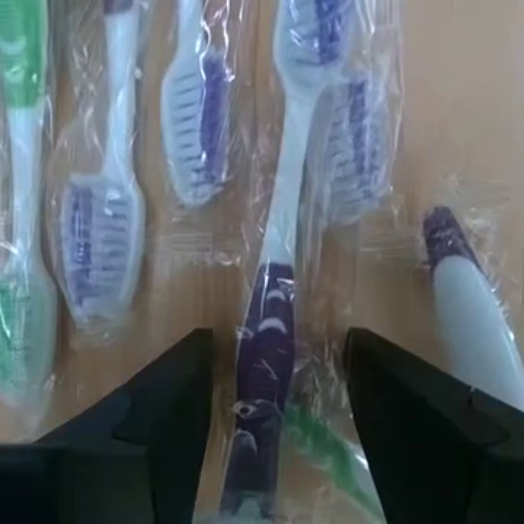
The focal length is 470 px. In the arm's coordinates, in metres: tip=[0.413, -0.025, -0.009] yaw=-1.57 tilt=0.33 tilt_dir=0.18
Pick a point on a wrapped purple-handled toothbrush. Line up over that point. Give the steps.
Wrapped purple-handled toothbrush: pixel (264, 328)
Going straight down, the gripper lands at: (288, 348)
Error right in the image ≈ -0.005 m
Error up in the image ≈ 0.008 m
Image right, in the arm's axes = (cos(yaw), sin(yaw)) = (cos(-1.57), sin(-1.57)) = (0.001, -1.000)
Image up, in the arm's axes = (-sin(yaw), cos(yaw)) = (1.000, 0.001)
Move = error right × image right + error up × image up = -0.005 × (0.001, -1.000) + 0.008 × (1.000, 0.001) = (0.008, 0.005) m
Goal = tip + move = (0.413, -0.025) + (0.008, 0.005) = (0.421, -0.020) m
Distance to move = √(0.008² + 0.005²) = 0.009 m
Lined up before moving (within 0.02 m)? 0.009 < 0.02, so yes
